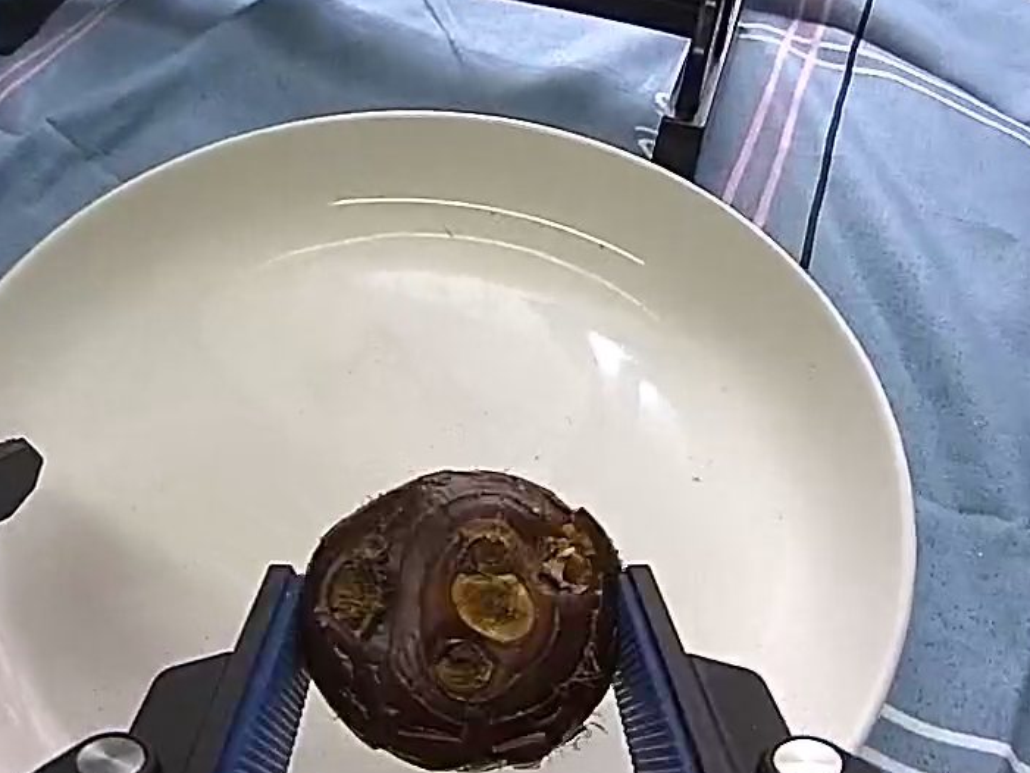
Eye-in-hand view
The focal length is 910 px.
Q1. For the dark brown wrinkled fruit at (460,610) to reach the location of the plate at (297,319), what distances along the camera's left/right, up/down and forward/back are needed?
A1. left by 50mm, up by 43mm, forward by 164mm

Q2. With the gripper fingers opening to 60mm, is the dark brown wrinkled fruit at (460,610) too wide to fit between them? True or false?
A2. false

